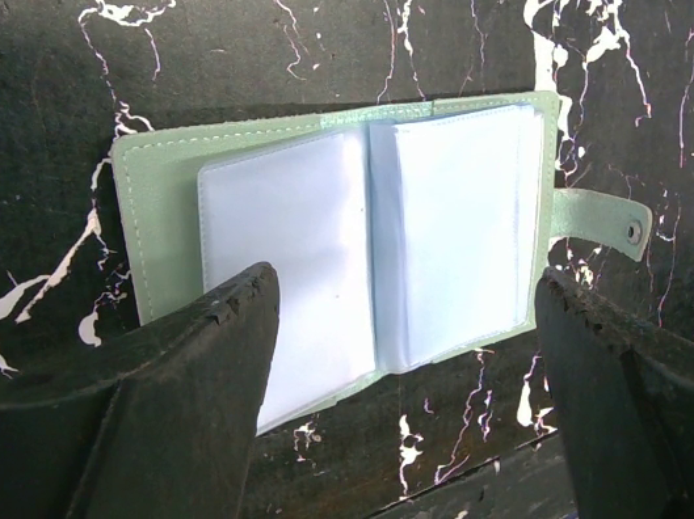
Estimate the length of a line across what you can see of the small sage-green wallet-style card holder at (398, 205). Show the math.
Real size ≈ 17.9 cm
Edge pixels: (135, 292), (650, 213)
Size in pixels = √((650 - 135)² + (292 - 213)²) = 521 px
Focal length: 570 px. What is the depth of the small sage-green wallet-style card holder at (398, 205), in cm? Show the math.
Distance = focal length × real size / size in pixels = 570 × 17.9 / 521 = 19.6 cm
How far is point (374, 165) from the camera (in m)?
0.188
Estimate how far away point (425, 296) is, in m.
0.210
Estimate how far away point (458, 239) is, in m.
0.210
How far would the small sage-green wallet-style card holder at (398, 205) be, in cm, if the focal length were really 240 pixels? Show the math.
Distance = focal length × real size / size in pixels = 240 × 17.9 / 521 = 8.2 cm
